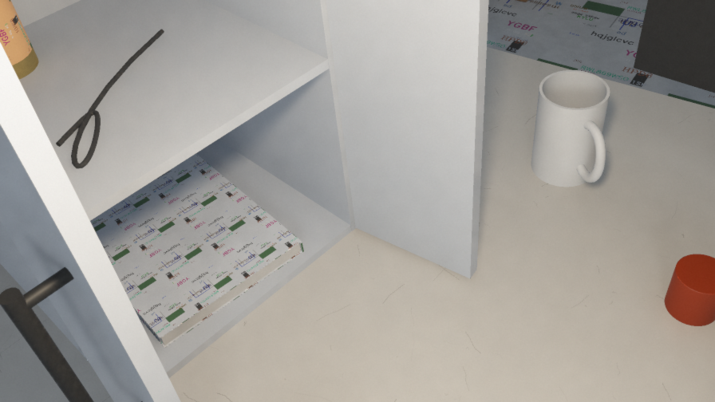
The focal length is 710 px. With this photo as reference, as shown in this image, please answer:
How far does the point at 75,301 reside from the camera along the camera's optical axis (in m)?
0.421

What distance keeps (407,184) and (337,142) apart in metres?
0.080

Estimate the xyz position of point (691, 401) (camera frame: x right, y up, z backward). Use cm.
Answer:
(27.9, -16.8, -59.4)

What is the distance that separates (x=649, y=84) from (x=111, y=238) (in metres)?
1.733

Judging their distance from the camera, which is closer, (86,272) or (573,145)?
(86,272)

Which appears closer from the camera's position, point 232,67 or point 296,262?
point 232,67

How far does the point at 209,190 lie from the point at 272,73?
0.762ft

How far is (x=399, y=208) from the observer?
27.57 inches

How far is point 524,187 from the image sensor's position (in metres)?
0.795

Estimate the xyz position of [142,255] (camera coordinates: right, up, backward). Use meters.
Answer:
(-0.222, -0.056, -0.734)

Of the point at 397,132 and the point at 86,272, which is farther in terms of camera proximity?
the point at 397,132

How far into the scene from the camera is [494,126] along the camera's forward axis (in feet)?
2.873

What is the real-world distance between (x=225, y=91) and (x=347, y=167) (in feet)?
0.534

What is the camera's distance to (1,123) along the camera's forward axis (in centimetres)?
28.2

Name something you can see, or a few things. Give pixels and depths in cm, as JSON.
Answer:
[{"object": "cylinder", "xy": [693, 290], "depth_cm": 61.8}, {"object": "book", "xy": [190, 246], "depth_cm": 73.7}, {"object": "mug", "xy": [570, 128], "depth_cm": 73.3}]

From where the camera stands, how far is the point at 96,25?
69.7 centimetres

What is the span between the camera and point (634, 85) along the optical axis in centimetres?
204.5

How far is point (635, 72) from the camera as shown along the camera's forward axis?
208.8 centimetres
